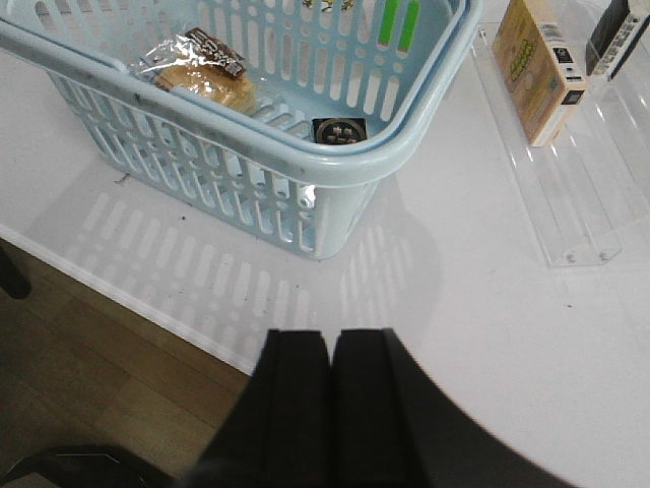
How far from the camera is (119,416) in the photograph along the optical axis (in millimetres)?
1057

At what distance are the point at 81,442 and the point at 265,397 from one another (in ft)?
3.681

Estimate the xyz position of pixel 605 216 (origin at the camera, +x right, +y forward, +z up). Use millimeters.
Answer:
(280, 498, 16)

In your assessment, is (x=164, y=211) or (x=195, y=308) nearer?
(x=195, y=308)

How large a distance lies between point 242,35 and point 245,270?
243 mm

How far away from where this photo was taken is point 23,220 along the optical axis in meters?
0.456

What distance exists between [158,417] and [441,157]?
853mm

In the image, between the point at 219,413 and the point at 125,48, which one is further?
the point at 219,413

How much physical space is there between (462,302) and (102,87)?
1.075 feet

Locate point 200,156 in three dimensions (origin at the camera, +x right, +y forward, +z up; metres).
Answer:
(-0.088, 0.364, 0.055)

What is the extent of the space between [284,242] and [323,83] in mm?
178

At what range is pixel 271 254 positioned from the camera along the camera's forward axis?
0.454 m

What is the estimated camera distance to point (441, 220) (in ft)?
1.592

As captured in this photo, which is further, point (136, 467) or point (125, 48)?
point (136, 467)

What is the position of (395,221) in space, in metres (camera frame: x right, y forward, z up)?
(0.071, 0.482, 0.010)

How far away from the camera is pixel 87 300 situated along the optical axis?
118.1 cm

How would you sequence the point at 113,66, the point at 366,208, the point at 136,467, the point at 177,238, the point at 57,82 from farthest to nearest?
the point at 136,467
the point at 366,208
the point at 177,238
the point at 57,82
the point at 113,66

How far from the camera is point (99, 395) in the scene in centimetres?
107.5

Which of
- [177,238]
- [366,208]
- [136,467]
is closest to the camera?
[177,238]

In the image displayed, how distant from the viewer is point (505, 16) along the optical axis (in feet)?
1.869

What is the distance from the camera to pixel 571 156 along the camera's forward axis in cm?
53.4

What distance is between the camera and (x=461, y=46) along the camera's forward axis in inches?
13.24

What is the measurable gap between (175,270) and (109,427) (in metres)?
0.775
